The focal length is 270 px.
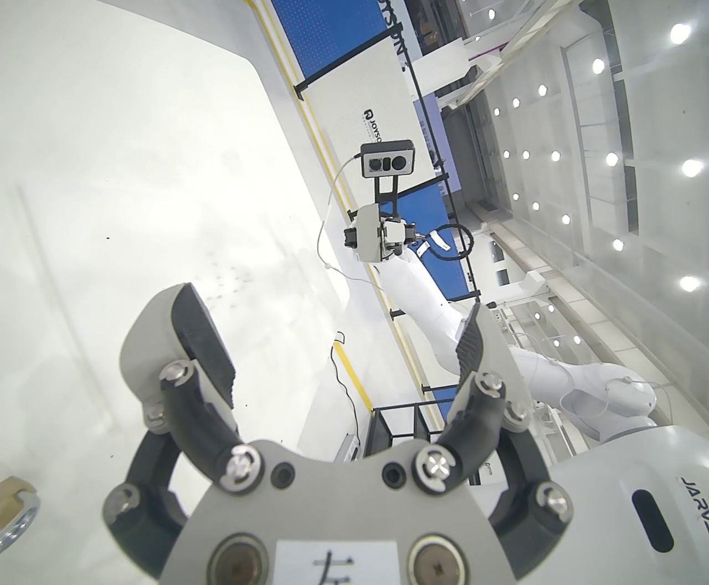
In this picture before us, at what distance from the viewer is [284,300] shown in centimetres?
45.1

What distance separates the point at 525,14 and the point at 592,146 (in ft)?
9.344

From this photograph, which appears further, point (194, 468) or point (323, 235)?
point (323, 235)

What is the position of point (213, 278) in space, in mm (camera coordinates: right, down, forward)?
(-160, -18, 319)

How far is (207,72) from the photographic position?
1.298 feet

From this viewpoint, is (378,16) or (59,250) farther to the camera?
(378,16)

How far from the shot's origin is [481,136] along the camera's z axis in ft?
21.337

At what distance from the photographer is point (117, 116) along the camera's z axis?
9.74 inches

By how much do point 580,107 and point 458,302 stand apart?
472.3cm

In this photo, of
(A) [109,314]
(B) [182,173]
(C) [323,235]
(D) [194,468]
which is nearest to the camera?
(A) [109,314]

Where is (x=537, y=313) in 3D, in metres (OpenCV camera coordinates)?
(4.219, 0.456, 5.694)

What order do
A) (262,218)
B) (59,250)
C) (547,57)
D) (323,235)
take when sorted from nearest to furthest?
(59,250) < (262,218) < (323,235) < (547,57)

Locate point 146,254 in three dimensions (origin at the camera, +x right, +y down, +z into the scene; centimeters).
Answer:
(-19.1, -3.7, 24.8)

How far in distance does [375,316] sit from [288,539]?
3147 mm

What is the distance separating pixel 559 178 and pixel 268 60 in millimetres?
5914

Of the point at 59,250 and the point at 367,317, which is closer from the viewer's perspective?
the point at 59,250

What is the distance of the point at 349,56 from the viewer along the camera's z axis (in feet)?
7.890

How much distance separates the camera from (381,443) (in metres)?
2.256

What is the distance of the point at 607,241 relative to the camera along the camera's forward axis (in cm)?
463.3

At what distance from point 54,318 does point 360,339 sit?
96.51 inches

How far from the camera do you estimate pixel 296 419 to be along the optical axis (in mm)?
414

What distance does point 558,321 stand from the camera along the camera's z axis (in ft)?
17.342

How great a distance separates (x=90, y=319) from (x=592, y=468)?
0.610 meters
